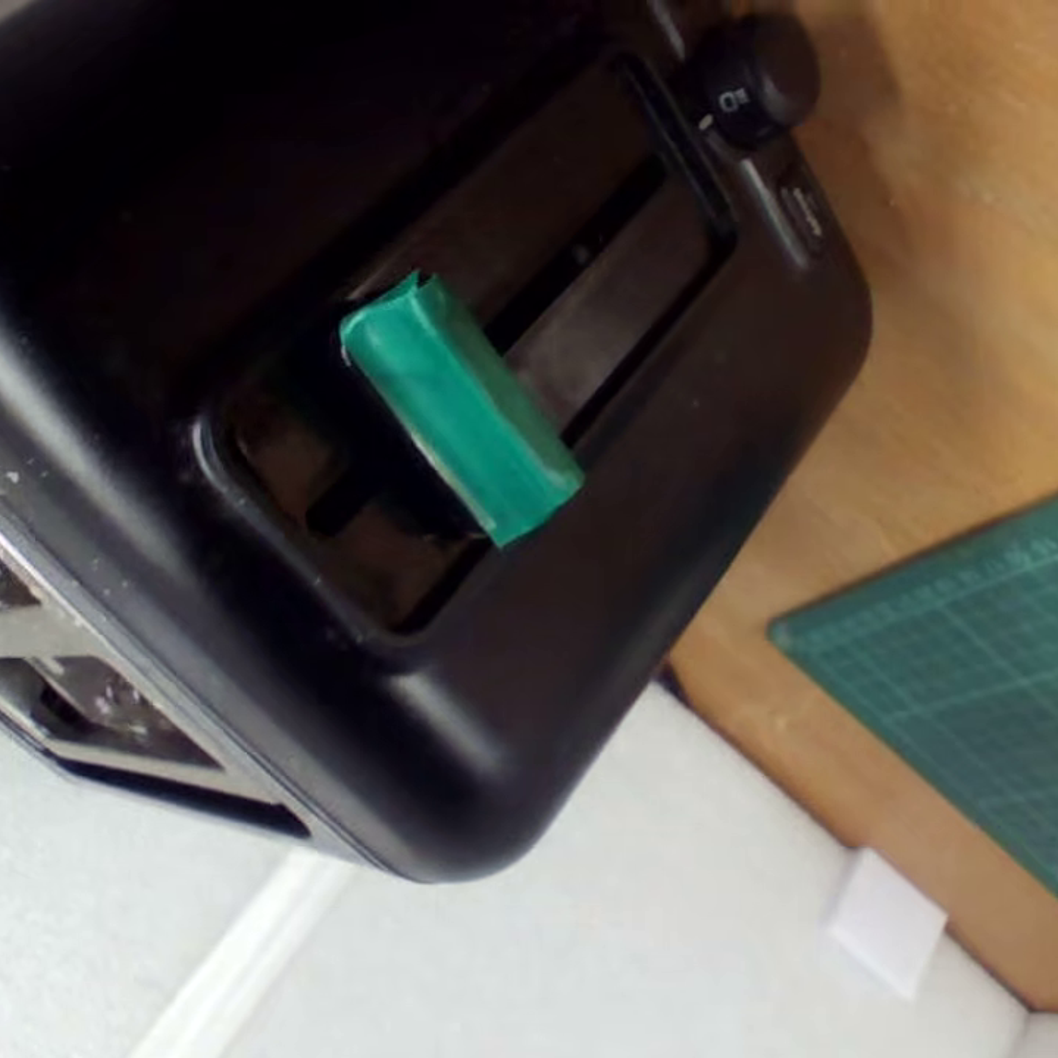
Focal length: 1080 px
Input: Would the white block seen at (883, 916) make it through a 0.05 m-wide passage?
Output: no
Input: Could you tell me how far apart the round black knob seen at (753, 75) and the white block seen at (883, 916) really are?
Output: around 0.587 m
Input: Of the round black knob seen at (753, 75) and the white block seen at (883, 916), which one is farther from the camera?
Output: the white block
